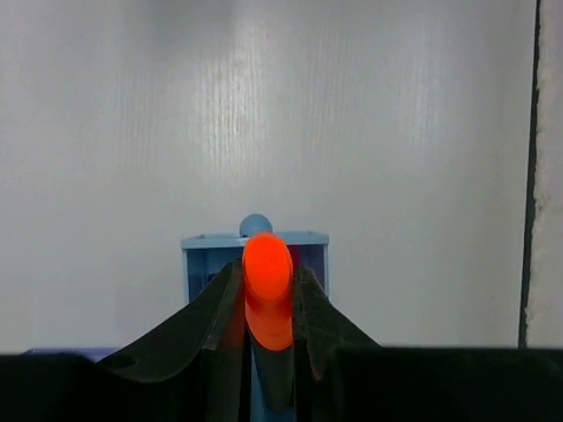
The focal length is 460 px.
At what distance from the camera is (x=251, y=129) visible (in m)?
0.381

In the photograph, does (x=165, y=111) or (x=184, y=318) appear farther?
(x=165, y=111)

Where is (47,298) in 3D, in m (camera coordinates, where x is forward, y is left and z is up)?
(0.374, 0.190, -0.072)

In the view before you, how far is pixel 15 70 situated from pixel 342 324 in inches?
14.92

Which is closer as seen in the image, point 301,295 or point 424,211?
point 301,295

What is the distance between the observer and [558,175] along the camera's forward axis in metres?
0.392

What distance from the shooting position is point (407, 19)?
0.386 meters

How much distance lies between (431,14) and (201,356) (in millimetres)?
388

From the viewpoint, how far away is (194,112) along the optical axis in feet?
1.239

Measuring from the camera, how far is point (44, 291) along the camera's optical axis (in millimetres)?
374

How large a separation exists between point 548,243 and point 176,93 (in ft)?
1.111

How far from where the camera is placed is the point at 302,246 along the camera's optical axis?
24.1 cm

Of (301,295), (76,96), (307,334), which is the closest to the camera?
(307,334)

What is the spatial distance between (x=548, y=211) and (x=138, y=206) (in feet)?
1.134

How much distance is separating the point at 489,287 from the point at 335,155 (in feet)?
0.577

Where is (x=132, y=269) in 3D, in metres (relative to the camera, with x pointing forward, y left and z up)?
(0.378, 0.122, -0.048)

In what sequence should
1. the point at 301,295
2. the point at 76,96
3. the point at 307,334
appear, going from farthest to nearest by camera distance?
the point at 76,96 → the point at 301,295 → the point at 307,334

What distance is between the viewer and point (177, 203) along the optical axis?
14.91 inches

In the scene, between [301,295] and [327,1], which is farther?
[327,1]

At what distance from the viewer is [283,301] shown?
0.135 meters

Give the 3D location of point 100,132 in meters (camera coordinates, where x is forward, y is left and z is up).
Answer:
(0.374, 0.145, 0.063)

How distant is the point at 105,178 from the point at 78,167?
0.023m

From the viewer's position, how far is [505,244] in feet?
1.297
